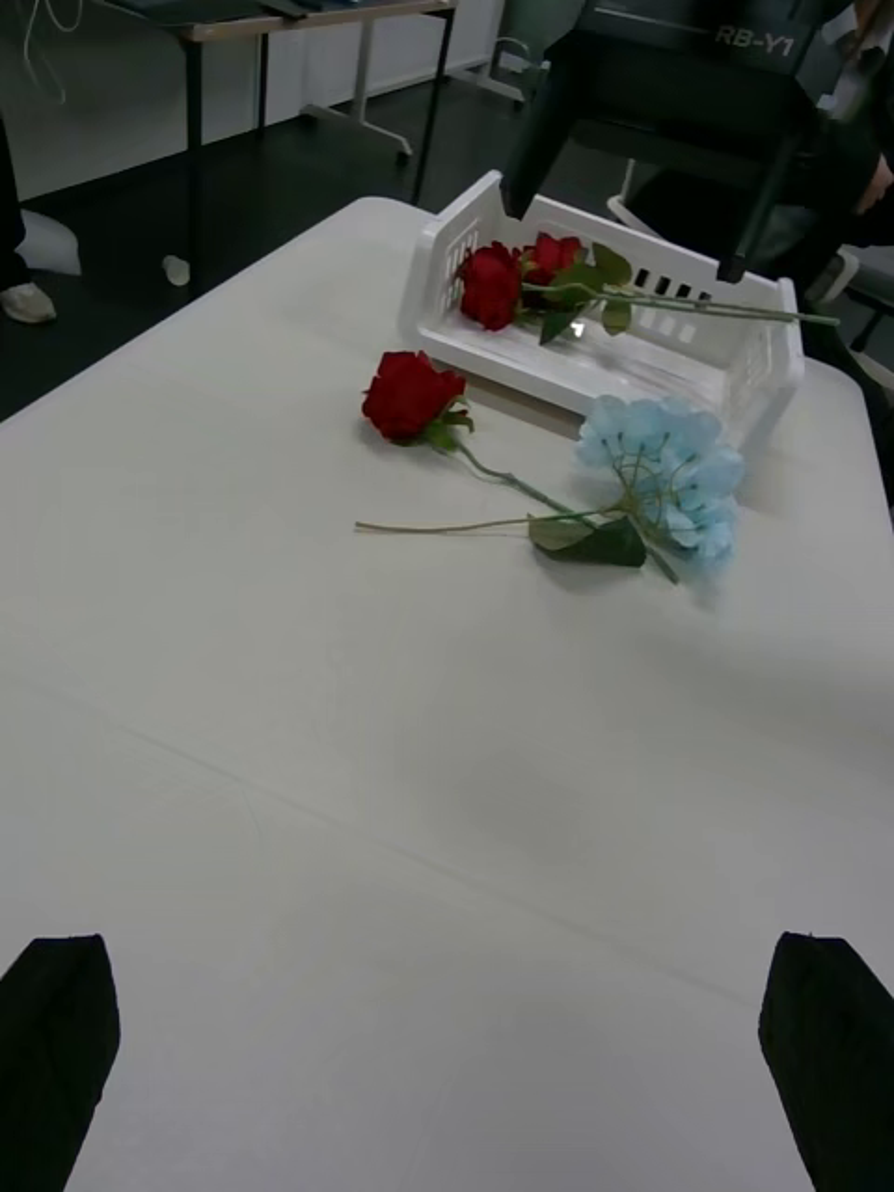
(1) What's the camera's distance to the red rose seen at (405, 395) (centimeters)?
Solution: Around 60.6 centimeters
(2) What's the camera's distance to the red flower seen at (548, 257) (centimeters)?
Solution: Around 77.6 centimeters
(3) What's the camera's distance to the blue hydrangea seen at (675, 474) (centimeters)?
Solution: Around 60.9 centimeters
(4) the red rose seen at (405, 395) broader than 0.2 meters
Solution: No
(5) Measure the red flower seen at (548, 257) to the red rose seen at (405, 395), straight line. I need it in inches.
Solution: Around 11.7 inches
